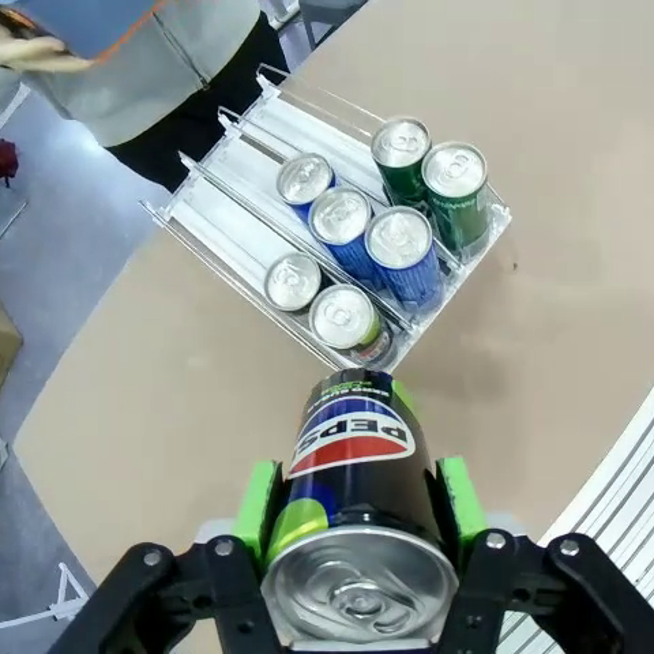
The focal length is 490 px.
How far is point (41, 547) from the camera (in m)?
1.54
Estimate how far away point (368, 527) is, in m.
0.10
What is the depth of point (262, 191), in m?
0.57
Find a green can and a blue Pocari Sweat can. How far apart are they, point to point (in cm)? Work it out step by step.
Green can: at (455, 166), depth ≈ 37.3 cm
Blue Pocari Sweat can: at (307, 176), depth ≈ 40.5 cm
Gap in the image plane ≈ 12.2 cm
Depth gap = 40.5 - 37.3 = 3.2 cm
Total distance = √(gap in the image plane² + depth gap²) = √(12.2² + 3.2²) = 12.6 cm
